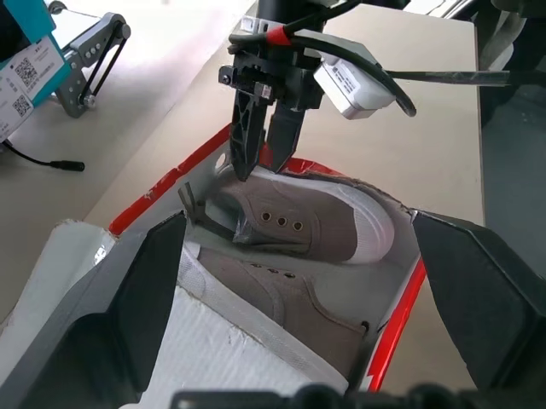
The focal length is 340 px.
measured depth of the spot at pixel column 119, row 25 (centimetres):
40.0
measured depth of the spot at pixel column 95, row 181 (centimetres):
34.9
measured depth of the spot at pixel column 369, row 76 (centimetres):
18.3
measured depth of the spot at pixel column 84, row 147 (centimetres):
37.7
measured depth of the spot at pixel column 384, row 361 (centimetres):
19.2
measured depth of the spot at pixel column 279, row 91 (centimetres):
22.8
